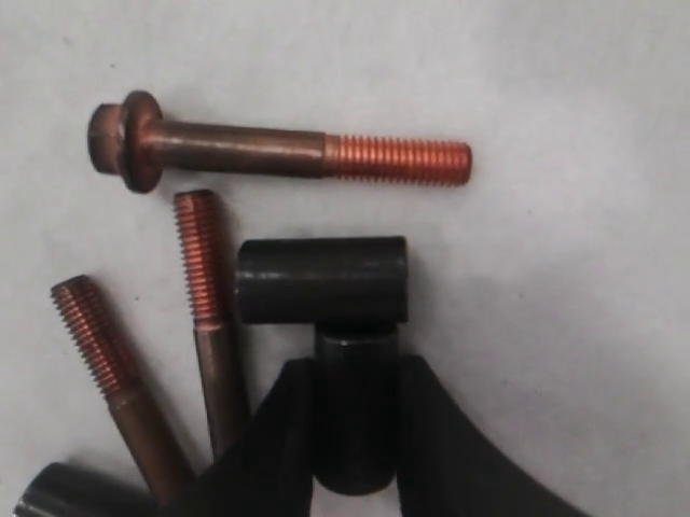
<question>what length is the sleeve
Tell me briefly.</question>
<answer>Around 3.5 cm long.</answer>
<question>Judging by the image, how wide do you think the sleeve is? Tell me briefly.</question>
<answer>Looks like 1.5 cm.</answer>
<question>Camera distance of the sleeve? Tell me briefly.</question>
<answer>It's about 10.1 cm away.</answer>
